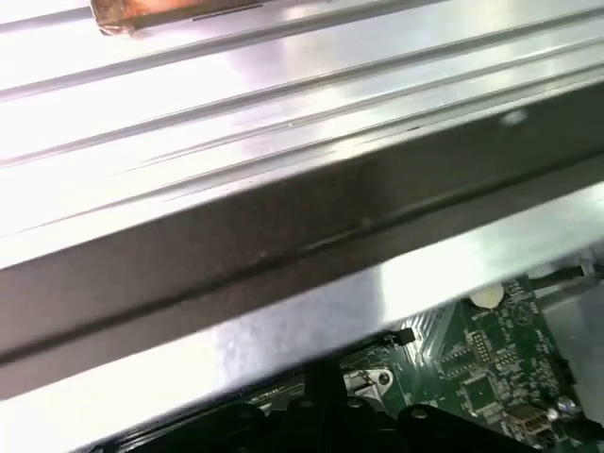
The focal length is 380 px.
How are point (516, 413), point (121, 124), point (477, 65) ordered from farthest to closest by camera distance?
1. point (477, 65)
2. point (121, 124)
3. point (516, 413)

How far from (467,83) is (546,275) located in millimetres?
128

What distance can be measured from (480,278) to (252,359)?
2.6 cm

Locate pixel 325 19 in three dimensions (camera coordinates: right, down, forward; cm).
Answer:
(1.6, -13.2, 23.3)

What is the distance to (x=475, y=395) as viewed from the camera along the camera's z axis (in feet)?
0.62

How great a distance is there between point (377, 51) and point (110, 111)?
0.16 meters

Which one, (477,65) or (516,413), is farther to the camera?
(477,65)

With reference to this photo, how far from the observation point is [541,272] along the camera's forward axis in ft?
0.72

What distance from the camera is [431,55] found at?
0.24 m

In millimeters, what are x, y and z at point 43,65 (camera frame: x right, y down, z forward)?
(-143, -92, 207)

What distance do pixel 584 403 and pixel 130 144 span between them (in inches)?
11.45

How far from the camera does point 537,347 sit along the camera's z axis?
0.20 metres

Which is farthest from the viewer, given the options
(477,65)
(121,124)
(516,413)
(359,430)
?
(477,65)

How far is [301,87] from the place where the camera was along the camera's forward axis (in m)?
0.22

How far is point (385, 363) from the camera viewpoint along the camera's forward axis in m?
0.19

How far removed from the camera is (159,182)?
20.4 cm

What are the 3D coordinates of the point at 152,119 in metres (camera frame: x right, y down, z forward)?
(-0.083, -0.062, 0.209)

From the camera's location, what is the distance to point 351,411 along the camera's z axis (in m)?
0.11

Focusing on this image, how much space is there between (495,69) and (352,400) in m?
0.23

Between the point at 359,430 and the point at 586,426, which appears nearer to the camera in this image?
the point at 359,430

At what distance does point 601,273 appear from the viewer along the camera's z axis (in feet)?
0.73

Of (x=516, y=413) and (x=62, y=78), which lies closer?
(x=516, y=413)

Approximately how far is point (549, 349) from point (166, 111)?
0.25 m
